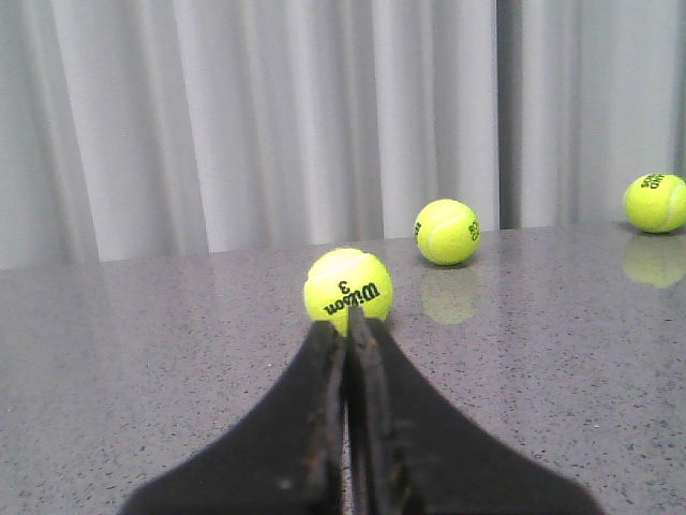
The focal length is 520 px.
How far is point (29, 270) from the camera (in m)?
0.68
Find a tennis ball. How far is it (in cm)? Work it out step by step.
Location: (656, 197)
Edge pixels: (654, 174), (654, 232)
Span in pixels = 232 - 174 = 58 px
Actual span: about 6.2 cm
Distance = focal length * actual span / span in pixels = 520 * 6.2 / 58 = 55.6 cm
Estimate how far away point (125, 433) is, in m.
0.31
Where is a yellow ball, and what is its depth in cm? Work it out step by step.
Location: (446, 225)
Edge pixels: (415, 231), (479, 231)
Span in pixels = 479 - 415 = 64 px
Actual span: about 6.4 cm
Distance = focal length * actual span / span in pixels = 520 * 6.4 / 64 = 52.0 cm
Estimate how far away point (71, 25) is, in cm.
60.1
